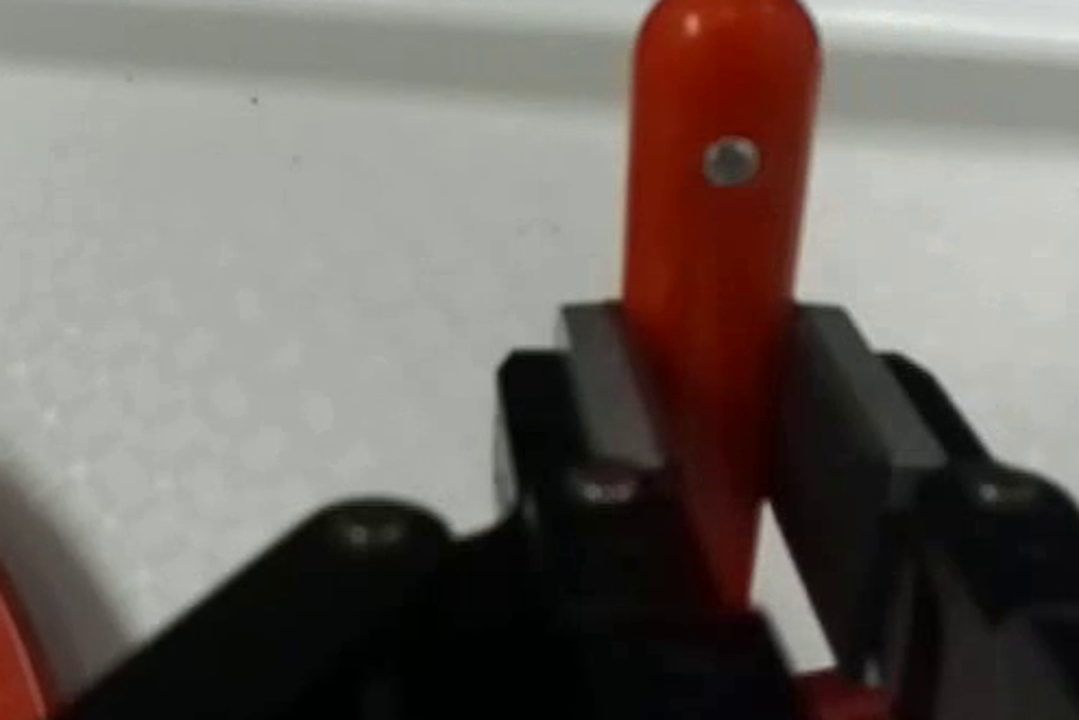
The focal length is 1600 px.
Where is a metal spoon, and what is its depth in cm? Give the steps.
Position in the image: (722, 219)
Opposite edges: (621, 277), (793, 294)
Size in pixels = √((793 − 621)² + (294 − 277)²) = 173 px
Real size ≈ 1.7 cm
Distance = focal length × real size ÷ size in pixels = 1600 × 1.7 ÷ 173 = 15.7 cm
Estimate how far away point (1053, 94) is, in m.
0.259
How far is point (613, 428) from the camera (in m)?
0.140
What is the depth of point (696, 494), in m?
0.164
